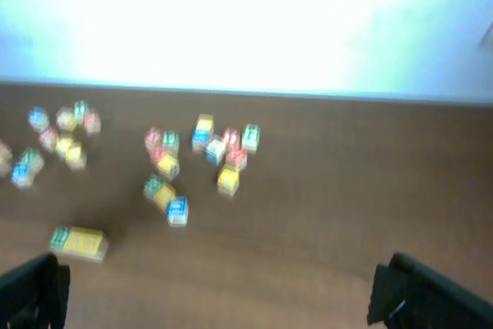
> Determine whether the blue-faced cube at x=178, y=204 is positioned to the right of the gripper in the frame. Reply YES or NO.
NO.
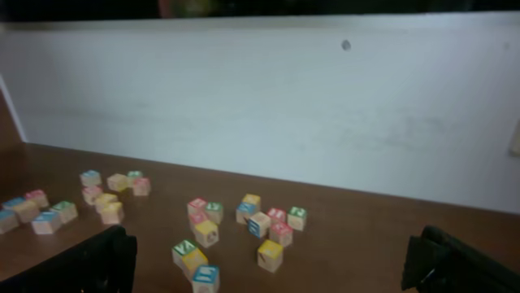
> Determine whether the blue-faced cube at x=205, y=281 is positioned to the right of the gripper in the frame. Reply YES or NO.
NO.
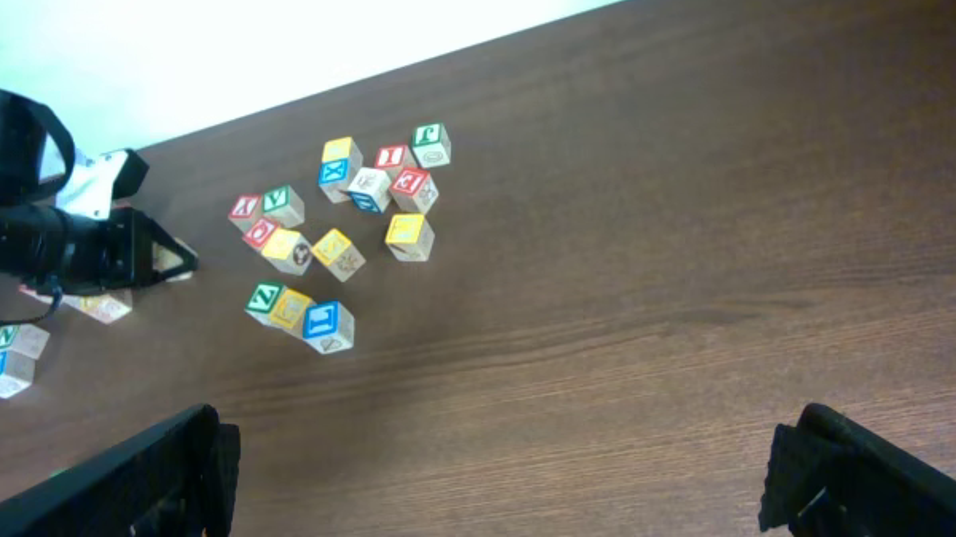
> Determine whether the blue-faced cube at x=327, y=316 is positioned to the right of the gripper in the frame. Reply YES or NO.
NO.
